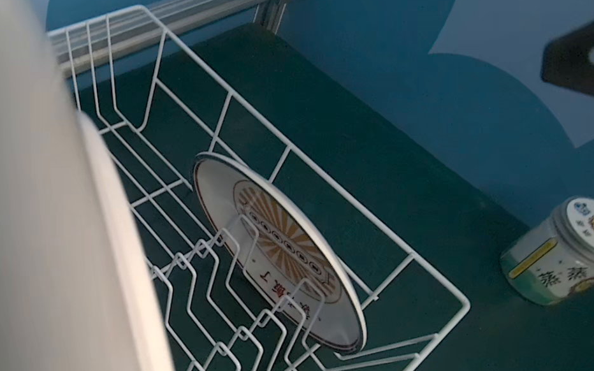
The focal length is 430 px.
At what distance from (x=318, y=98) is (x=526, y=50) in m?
0.242

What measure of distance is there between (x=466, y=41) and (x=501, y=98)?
0.084 m

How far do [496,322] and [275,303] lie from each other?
26.7 centimetres

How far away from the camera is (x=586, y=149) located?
0.683 metres

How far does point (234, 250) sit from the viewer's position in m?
0.448

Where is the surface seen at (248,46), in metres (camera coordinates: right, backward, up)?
(-0.087, -0.752, 0.200)

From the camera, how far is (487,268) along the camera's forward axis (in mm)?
608

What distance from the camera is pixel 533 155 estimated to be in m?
0.710

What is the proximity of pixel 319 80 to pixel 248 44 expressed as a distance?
0.126 meters

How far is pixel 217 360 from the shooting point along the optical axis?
0.379 meters

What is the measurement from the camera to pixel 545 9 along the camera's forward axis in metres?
0.665

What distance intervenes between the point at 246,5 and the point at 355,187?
0.296 meters

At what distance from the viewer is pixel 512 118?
28.01 inches

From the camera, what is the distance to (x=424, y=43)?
0.741 metres

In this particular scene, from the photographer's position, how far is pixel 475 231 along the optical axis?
64.6cm

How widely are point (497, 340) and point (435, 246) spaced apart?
0.393 ft

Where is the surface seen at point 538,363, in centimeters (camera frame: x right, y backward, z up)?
(25.2, -53.5, -18.5)

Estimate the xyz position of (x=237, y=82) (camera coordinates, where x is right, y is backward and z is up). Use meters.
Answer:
(-0.094, -0.679, 0.137)
